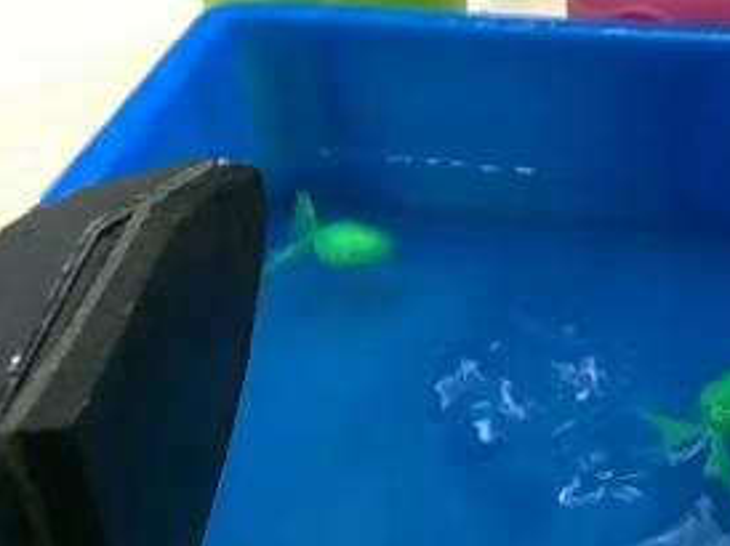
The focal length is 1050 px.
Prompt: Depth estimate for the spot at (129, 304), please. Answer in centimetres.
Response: 6.9 centimetres.

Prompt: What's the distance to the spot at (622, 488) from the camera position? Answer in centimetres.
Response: 25.0 centimetres.

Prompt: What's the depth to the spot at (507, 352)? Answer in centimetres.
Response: 29.3 centimetres.

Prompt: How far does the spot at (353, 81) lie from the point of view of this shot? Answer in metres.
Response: 0.334 metres.

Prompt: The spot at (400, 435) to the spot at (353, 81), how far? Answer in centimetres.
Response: 11.9 centimetres.

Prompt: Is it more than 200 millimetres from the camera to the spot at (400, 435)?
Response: Yes.

